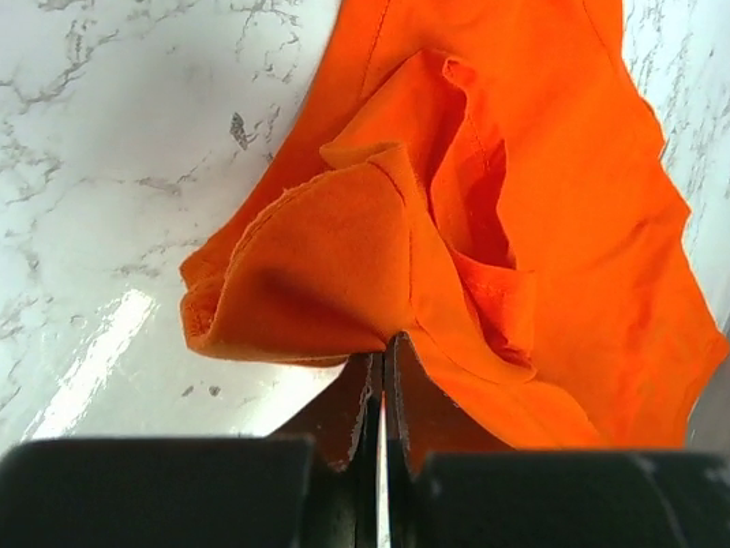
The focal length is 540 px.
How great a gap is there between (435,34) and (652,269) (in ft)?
0.989

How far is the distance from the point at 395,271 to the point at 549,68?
9.75 inches

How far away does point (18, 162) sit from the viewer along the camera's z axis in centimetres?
17.9

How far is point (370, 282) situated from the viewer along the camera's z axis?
12.4 centimetres

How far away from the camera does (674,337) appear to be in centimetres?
50.7

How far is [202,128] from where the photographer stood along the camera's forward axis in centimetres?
21.1

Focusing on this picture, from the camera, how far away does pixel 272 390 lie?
25.4 cm

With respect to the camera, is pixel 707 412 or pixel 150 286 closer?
pixel 150 286

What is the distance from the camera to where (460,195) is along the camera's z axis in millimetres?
293

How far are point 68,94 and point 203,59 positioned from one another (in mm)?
50

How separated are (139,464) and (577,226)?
0.381 meters

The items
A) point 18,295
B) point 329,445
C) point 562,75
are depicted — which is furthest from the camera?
point 562,75

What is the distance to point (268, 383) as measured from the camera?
0.828 feet

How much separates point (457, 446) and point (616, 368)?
431mm

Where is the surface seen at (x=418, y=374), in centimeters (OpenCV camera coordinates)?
(1.1, 2.0, 10.9)

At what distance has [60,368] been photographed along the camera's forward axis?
0.651 feet

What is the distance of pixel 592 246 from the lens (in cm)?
39.2

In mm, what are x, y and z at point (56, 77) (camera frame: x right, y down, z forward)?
(-102, -65, 180)

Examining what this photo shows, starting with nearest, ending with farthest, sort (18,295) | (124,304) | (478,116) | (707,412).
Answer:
(18,295)
(124,304)
(478,116)
(707,412)

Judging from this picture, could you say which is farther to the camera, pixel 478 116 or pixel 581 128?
pixel 581 128

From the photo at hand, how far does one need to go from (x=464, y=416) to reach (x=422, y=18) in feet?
0.738

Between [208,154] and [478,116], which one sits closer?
[208,154]

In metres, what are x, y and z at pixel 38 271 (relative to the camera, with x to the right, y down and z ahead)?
(-0.112, -0.001, 0.188)
